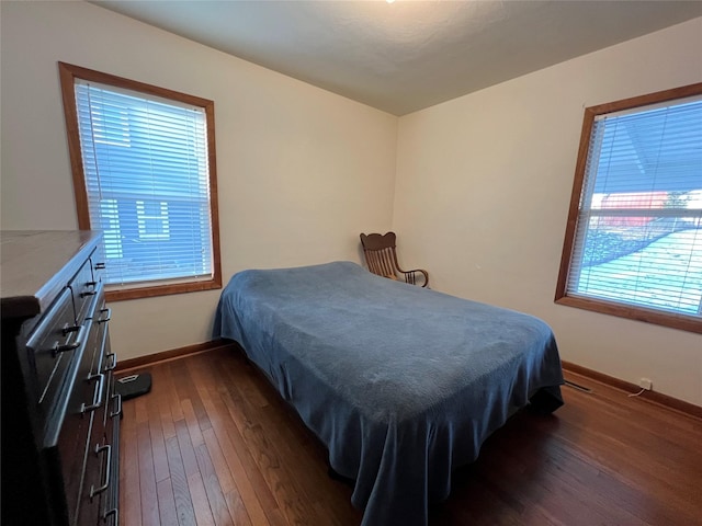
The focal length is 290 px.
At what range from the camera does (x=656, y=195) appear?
2.00 metres

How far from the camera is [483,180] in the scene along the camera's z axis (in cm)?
284

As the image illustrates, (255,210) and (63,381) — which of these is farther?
(255,210)

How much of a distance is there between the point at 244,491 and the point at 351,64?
2896mm

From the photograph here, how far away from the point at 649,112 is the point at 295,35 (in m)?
2.49

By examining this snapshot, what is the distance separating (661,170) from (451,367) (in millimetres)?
2128

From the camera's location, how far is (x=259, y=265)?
2.74 metres

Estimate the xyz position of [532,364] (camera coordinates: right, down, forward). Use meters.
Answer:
(0.98, 0.55, 1.56)

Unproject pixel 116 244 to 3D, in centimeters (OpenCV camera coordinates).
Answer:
(-167, -13, 207)

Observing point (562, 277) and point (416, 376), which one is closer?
point (416, 376)

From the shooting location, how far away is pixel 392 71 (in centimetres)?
247

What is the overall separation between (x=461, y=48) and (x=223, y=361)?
9.94 ft

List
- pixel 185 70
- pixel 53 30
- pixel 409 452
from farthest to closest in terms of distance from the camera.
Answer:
pixel 185 70
pixel 53 30
pixel 409 452

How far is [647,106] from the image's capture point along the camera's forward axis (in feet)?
6.45

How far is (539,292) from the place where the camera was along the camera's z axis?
256 cm

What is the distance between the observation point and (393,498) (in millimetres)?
953

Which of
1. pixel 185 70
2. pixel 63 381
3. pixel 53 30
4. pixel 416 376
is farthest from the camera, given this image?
pixel 185 70

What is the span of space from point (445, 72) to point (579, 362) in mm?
2655

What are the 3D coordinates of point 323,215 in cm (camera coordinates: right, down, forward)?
(-30, -51, 310)

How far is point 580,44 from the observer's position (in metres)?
2.04

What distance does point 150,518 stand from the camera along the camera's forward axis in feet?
3.84

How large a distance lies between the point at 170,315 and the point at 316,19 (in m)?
2.36

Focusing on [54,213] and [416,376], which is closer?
[416,376]
